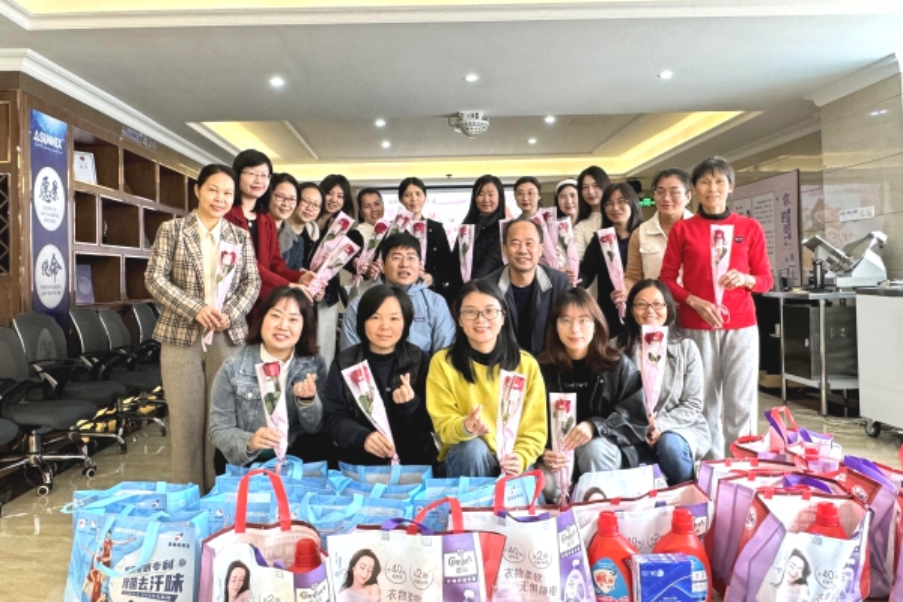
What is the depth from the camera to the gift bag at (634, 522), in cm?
153.9
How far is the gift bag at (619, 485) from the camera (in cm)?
169.1
